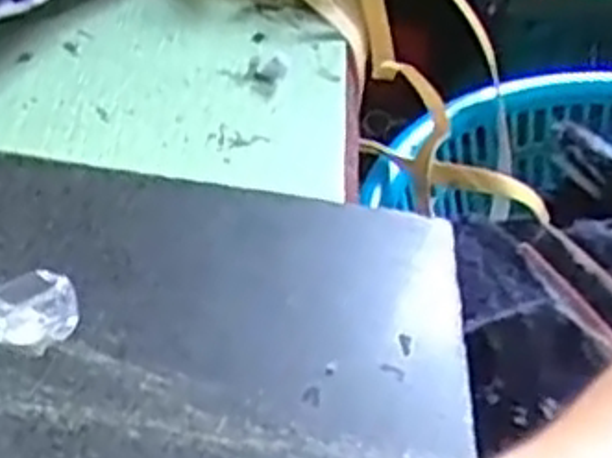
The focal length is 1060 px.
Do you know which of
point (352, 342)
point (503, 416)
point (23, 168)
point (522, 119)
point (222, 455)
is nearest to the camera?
point (222, 455)

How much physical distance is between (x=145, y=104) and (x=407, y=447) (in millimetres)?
226

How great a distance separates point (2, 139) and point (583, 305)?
0.302m

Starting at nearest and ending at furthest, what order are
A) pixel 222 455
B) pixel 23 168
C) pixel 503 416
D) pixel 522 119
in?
pixel 222 455
pixel 23 168
pixel 503 416
pixel 522 119

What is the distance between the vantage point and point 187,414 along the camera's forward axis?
353 millimetres

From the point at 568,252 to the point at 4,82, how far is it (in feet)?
1.022

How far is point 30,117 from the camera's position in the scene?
49.1cm

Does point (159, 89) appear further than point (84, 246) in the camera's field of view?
Yes

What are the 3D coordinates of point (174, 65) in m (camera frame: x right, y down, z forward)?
(-0.068, -0.084, 0.538)

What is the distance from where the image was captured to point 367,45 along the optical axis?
1.912 feet

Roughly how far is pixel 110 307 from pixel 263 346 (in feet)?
0.189

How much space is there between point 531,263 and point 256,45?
0.598 feet

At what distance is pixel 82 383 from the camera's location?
35.5 cm

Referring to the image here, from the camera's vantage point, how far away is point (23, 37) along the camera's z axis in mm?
534

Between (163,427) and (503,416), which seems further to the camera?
(503,416)

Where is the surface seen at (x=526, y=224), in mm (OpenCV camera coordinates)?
(118, -3, 584)

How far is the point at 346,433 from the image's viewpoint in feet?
1.177

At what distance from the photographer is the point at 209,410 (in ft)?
1.166

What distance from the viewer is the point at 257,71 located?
0.536 meters

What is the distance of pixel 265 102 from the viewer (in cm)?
52.1

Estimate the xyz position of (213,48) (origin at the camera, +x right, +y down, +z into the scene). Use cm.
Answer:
(-4.9, -9.5, 55.0)

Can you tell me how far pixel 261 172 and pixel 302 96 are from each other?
0.061 metres

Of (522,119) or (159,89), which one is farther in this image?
(522,119)
